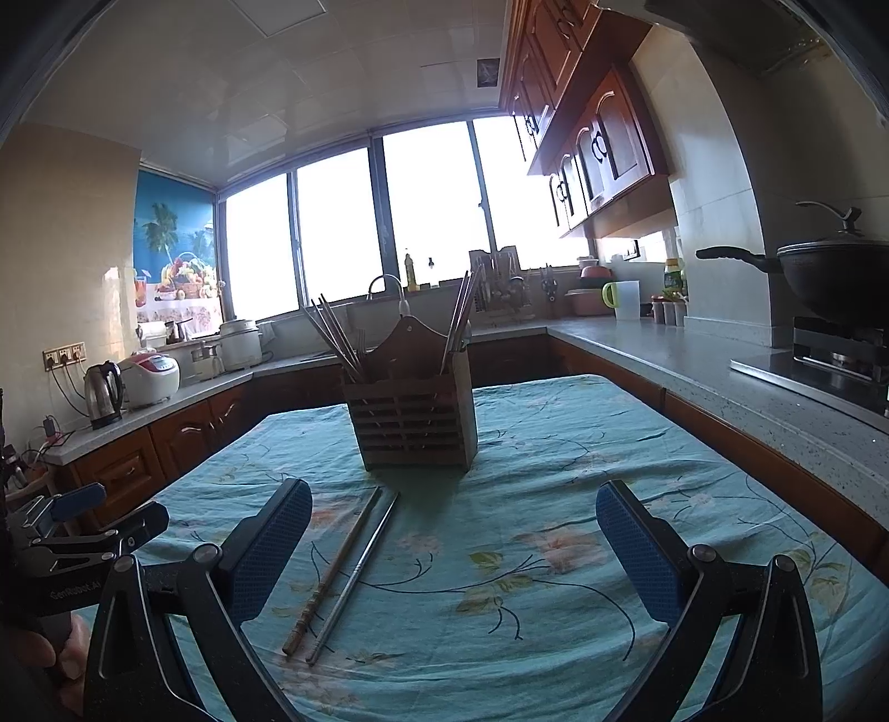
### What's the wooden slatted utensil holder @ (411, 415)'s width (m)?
Roughly 0.154 meters.

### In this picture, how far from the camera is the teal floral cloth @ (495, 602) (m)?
Depth: 0.190 meters.

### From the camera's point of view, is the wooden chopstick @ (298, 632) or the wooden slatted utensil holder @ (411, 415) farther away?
Probably the wooden slatted utensil holder.

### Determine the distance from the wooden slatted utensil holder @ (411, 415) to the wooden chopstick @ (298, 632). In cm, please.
Around 26.7 centimeters.

